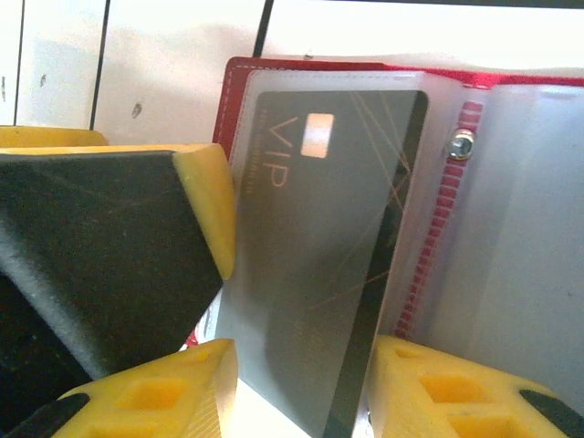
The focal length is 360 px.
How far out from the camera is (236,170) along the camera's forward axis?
0.362 ft

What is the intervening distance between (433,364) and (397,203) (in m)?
0.03

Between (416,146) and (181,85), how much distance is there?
10.1cm

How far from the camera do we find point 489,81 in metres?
0.08

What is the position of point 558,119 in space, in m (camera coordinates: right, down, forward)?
(0.055, -0.021, 0.073)

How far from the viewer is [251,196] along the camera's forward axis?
0.11 m

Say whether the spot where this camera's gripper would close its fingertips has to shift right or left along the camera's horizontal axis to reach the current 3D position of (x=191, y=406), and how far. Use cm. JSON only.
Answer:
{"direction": "left", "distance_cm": 1.9}

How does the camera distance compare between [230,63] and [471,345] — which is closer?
[471,345]

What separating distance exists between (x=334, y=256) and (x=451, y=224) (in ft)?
0.09

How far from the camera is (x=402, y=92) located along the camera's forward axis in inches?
3.05

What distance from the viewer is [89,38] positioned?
177 mm

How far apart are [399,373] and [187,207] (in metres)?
0.06

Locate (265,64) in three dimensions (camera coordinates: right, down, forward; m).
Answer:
(-0.008, -0.050, 0.114)

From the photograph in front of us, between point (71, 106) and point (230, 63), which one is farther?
point (71, 106)

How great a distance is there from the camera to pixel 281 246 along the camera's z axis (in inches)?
3.89

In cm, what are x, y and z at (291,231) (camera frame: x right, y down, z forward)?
(0.0, 0.2, 9.7)

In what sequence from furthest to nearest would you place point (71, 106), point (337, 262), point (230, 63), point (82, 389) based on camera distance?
point (71, 106) > point (230, 63) > point (337, 262) > point (82, 389)

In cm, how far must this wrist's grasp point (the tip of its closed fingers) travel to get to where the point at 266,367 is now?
1.6

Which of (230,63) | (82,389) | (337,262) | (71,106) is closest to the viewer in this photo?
(82,389)

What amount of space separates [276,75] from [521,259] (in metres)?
0.08

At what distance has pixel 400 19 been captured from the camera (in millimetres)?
90

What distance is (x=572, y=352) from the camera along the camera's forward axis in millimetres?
73

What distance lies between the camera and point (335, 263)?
8.8 cm

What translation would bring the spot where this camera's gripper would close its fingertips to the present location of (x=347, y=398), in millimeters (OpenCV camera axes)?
(11, 8, -6)

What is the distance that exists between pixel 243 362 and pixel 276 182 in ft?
0.18

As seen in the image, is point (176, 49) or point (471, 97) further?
point (176, 49)

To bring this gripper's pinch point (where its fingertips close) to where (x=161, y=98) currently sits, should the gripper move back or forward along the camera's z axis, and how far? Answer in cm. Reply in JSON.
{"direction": "forward", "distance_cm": 5.4}
